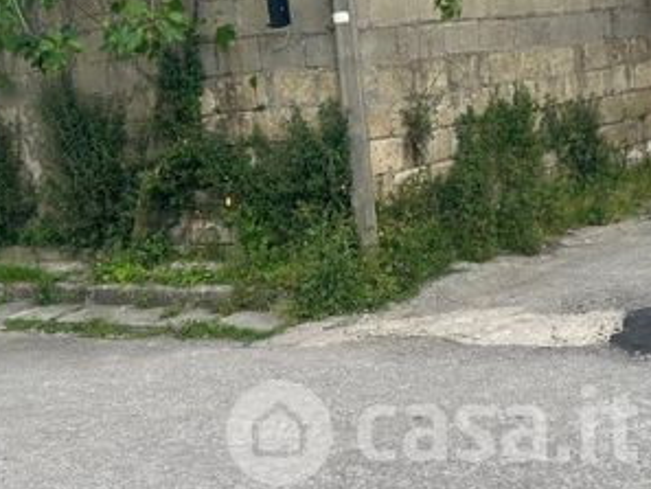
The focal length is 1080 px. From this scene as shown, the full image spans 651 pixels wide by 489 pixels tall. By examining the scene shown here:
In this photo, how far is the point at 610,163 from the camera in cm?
910

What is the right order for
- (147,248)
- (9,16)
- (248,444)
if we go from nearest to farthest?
(248,444) → (9,16) → (147,248)

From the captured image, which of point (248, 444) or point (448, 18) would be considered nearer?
point (248, 444)

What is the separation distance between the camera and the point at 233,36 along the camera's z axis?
7404 millimetres

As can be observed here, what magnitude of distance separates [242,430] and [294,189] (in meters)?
2.71

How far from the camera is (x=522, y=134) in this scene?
8231mm

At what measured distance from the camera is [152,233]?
8.04 m

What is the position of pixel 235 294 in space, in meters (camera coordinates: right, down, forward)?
(-0.57, 0.32, 7.03)

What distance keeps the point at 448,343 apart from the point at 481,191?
215cm

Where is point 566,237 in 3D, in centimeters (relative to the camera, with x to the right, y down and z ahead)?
(182, -5, 802)

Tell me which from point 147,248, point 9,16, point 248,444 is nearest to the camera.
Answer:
point 248,444

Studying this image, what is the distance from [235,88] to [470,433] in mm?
3831

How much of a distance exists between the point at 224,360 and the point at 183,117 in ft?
7.66

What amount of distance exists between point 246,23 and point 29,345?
2549 millimetres

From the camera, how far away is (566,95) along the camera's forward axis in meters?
8.78

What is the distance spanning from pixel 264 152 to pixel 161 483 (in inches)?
137

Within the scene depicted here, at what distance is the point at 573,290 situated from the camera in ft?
21.7

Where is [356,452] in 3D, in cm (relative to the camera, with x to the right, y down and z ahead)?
(13, 83, 441)

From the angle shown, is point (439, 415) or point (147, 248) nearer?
point (439, 415)

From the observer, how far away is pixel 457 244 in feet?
24.9

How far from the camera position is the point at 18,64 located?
886 centimetres

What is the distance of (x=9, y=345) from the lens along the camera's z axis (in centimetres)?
717
